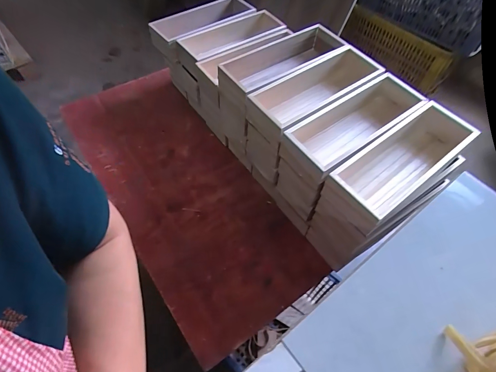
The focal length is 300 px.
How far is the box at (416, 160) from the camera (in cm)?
52.3
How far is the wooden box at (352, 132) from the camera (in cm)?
57.8
